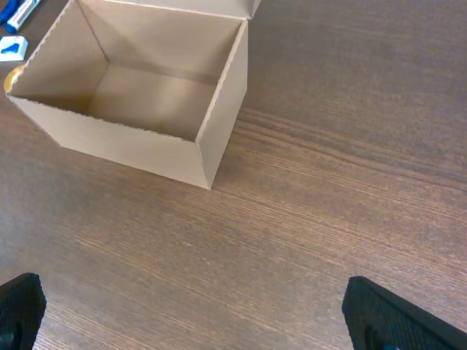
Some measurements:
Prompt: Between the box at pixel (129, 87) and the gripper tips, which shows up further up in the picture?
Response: the box at pixel (129, 87)

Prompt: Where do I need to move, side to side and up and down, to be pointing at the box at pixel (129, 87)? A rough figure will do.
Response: 9 centimetres left; 1 centimetre up

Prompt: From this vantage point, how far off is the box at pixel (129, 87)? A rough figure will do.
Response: 40 centimetres

